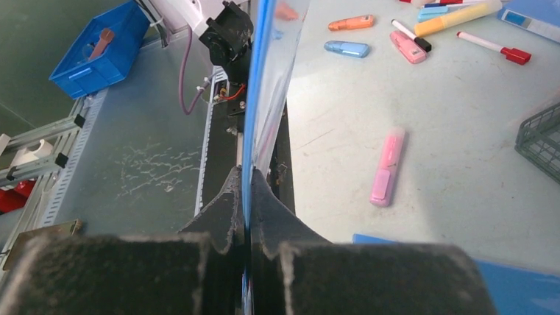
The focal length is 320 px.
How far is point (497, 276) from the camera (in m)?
0.31
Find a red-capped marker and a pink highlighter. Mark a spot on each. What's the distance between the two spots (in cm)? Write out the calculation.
Red-capped marker: at (517, 55), depth: about 42.8 cm
Pink highlighter: at (391, 149), depth: about 42.1 cm
Gap across the image: about 21.8 cm
Depth gap = 42.8 - 42.1 = 0.7 cm
Total distance = sqrt(gap across the image^2 + depth gap^2) = sqrt(21.8^2 + 0.7^2) = 21.8 cm
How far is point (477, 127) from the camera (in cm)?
40.4
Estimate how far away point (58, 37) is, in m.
1.29
